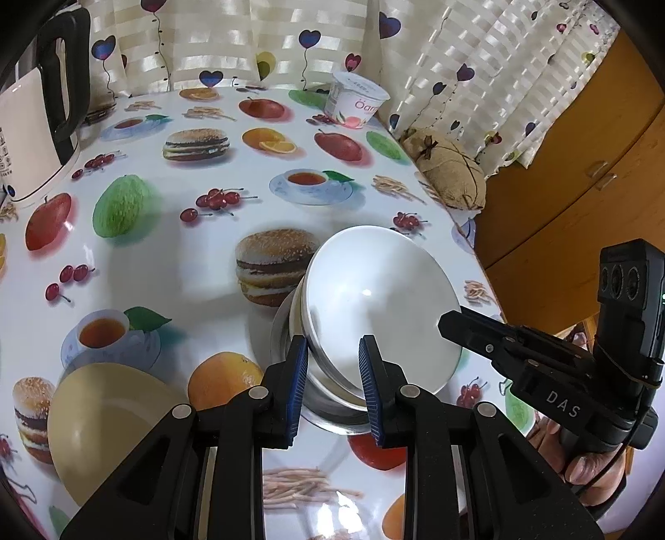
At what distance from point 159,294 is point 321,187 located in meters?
0.227

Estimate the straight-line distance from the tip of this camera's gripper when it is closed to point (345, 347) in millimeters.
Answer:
37

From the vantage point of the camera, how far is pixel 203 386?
0.169 metres

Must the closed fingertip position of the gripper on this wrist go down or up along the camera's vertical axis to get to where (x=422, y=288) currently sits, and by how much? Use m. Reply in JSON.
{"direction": "up", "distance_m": 0.027}

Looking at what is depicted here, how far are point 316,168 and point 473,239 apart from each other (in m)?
0.666

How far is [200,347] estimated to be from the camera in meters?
0.182

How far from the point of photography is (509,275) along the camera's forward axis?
89.1 centimetres

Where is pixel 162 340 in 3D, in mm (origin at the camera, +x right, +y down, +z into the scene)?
(-136, 50, 171)

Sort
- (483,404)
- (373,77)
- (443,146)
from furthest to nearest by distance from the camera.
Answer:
(443,146)
(373,77)
(483,404)

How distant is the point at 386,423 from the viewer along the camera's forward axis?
0.068 meters

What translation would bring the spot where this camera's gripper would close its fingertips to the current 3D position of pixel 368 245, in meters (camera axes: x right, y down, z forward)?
(0.025, -0.057, 0.038)

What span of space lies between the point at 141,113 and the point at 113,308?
345 millimetres

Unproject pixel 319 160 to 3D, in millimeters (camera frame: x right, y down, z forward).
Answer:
(-16, -170, 339)

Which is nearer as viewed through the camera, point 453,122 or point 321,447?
point 321,447

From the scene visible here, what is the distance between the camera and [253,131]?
0.326 meters

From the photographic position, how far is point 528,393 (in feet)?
0.277

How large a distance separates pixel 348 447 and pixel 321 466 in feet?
0.096

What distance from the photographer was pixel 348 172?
35.0 centimetres

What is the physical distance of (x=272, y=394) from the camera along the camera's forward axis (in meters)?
0.078

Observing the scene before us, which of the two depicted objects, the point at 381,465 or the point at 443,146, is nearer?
the point at 381,465

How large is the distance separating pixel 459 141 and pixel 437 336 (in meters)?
0.933

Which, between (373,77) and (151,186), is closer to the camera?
(151,186)

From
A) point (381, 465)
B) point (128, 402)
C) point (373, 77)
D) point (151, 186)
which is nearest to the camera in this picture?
point (128, 402)

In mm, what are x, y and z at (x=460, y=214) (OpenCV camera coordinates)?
(405, -199, 704)

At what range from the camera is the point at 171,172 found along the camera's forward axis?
0.794 feet

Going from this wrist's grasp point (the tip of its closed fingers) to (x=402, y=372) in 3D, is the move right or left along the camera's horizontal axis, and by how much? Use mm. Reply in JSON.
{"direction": "right", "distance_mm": 29}

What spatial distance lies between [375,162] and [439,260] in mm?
195
